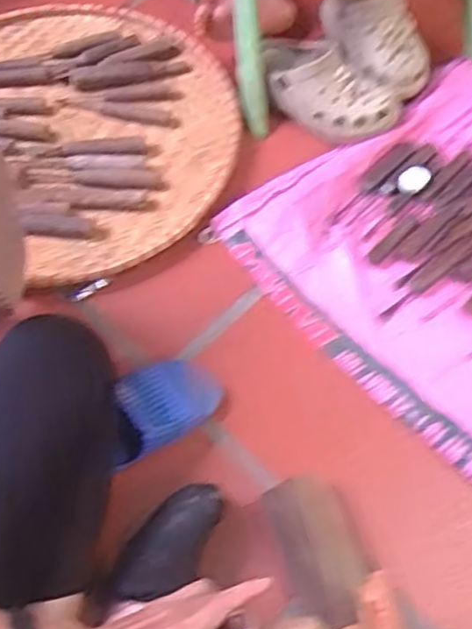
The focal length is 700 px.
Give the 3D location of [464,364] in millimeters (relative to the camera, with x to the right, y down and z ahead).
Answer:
(260, 56, 822)

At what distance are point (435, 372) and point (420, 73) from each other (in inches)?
17.37

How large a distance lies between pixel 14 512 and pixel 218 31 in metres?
0.699

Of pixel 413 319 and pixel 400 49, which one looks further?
pixel 400 49

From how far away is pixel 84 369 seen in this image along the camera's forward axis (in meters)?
0.688

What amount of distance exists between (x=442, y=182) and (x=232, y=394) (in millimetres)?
409

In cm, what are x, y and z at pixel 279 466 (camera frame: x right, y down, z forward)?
(4.7, 16.6, 78.6)

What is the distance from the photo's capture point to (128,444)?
719mm

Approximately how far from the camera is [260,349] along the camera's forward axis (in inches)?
32.37

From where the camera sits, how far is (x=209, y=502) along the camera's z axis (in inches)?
27.12

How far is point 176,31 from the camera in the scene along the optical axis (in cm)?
101.6

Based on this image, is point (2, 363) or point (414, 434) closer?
point (2, 363)

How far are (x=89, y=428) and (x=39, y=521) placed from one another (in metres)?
0.094

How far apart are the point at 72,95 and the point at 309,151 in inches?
13.85

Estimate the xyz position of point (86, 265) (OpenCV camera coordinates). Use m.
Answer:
(-0.183, -0.061, 0.842)

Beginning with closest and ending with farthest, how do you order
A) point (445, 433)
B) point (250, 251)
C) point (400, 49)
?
1. point (445, 433)
2. point (250, 251)
3. point (400, 49)

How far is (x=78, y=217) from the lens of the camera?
85.8 cm

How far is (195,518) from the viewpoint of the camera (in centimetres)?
68.1

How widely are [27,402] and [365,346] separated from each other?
0.381 meters

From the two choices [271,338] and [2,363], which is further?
[271,338]

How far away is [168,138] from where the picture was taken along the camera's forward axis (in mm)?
961

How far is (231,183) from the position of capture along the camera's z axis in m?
0.897

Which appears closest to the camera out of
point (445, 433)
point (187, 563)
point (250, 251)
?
point (187, 563)
